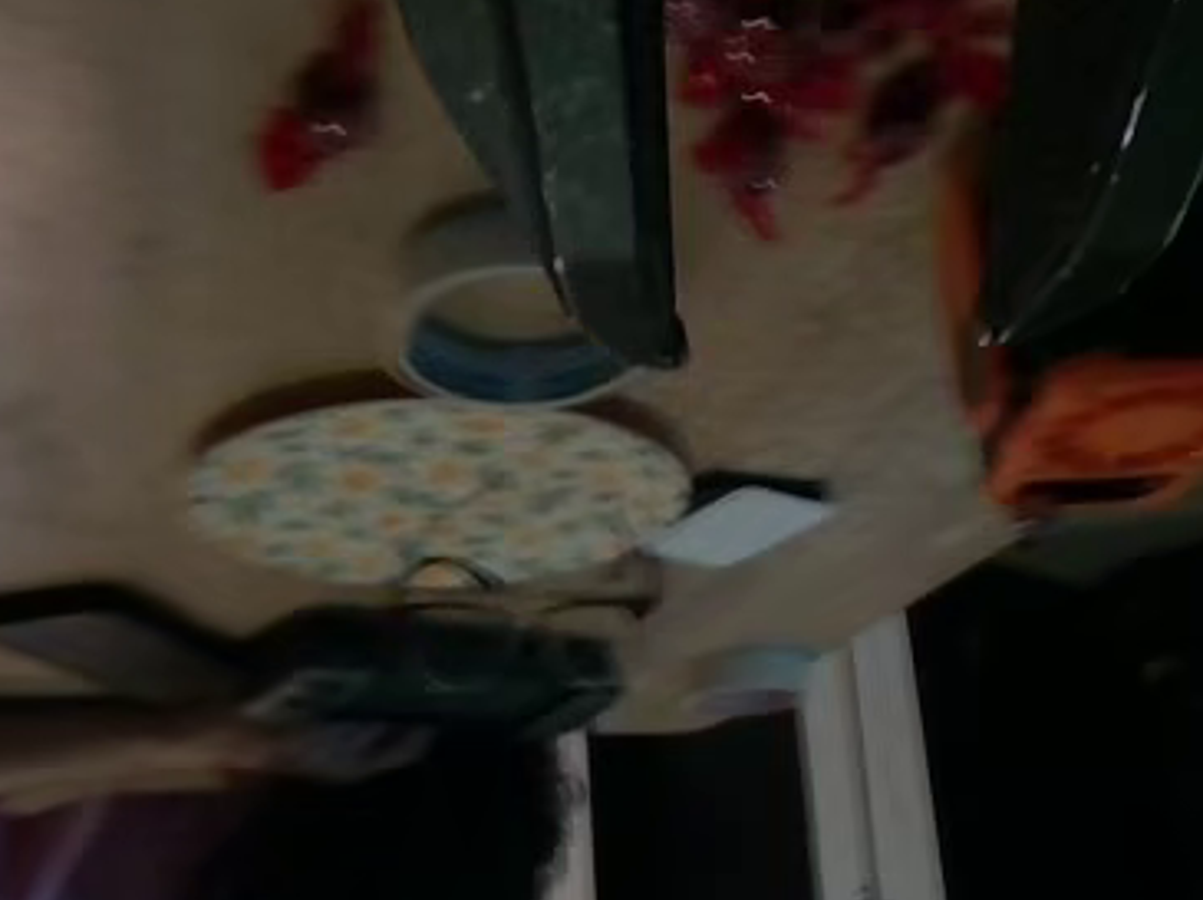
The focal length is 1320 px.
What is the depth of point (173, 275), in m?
0.364
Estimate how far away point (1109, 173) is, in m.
0.081
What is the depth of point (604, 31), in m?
0.070
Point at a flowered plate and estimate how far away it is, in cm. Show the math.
Position in the image: (367, 489)
Endpoints: (192, 491), (687, 491)
Apparent size = 687 - 192 = 495 px
Actual size ≈ 18.6 cm
Distance = focal length · actual size / apparent size = 1320 · 18.6 / 495 = 49.6 cm
